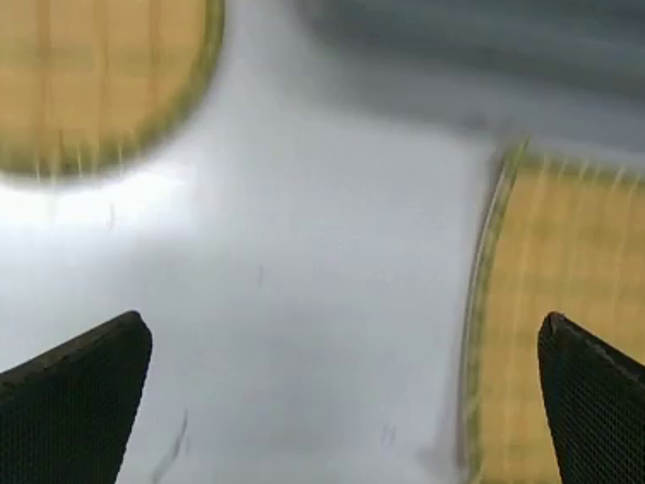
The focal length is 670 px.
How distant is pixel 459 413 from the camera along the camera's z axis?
0.409 meters

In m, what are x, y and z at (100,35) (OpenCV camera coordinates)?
(-0.113, -0.106, 0.351)

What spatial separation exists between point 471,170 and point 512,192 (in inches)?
1.23

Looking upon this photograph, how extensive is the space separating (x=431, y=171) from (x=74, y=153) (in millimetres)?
200

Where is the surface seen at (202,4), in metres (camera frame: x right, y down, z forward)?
(-0.062, -0.124, 0.354)

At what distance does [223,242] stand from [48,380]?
27.0 centimetres

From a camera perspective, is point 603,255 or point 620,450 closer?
point 620,450

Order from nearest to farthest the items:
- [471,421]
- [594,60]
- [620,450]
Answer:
[620,450] < [594,60] < [471,421]

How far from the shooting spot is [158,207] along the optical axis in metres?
0.366

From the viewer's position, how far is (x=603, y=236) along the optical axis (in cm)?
43.4

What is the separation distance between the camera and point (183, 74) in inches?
13.92

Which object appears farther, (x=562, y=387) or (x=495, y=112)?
(x=495, y=112)

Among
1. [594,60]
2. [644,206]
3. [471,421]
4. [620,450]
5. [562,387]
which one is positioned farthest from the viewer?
[644,206]

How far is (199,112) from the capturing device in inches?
14.62

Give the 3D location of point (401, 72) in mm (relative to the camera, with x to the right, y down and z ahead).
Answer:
(47, -101, 399)

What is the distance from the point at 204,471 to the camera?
373mm

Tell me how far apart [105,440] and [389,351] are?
0.934ft

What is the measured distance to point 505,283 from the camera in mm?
416

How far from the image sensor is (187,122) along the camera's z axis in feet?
1.214

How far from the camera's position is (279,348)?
38.3 cm

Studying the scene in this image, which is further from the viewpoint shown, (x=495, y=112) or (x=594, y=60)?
(x=495, y=112)

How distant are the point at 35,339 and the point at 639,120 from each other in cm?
39.4

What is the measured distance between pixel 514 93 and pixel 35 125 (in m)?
0.276
